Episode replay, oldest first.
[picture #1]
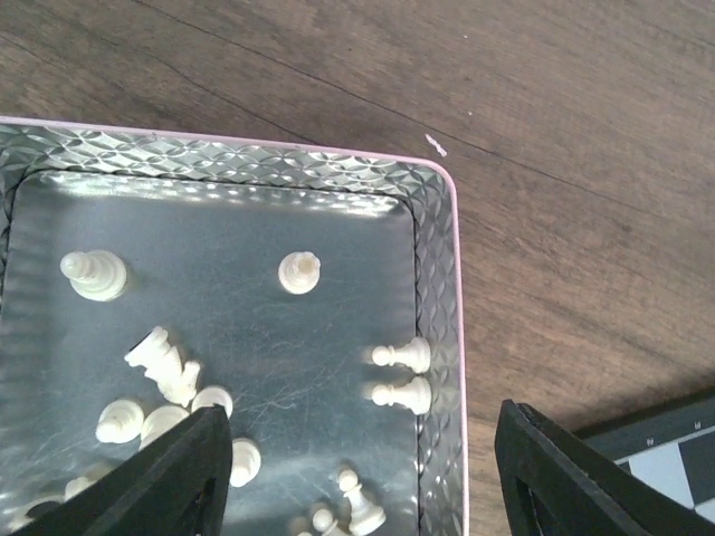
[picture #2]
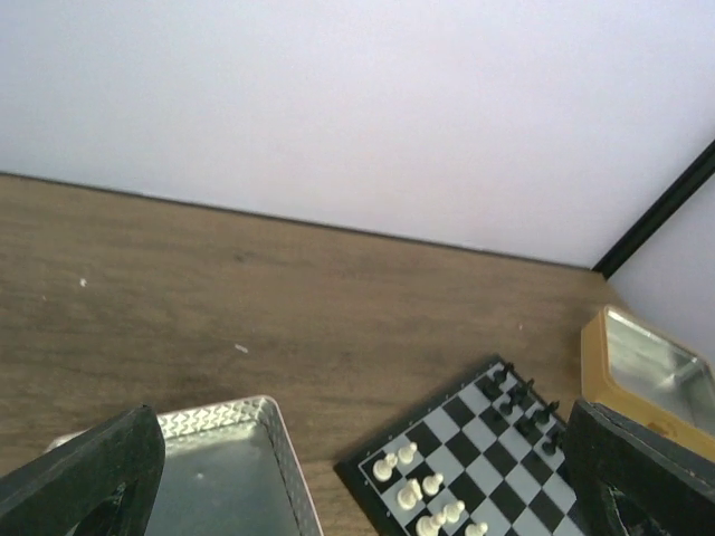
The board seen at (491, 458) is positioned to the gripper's right.
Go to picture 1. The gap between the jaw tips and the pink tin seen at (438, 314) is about 0.095m.
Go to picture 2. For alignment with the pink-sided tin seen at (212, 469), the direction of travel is left.
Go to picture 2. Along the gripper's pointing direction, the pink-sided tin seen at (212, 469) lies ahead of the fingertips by 0.195m.
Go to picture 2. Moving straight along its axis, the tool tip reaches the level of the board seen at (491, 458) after 0.264m.
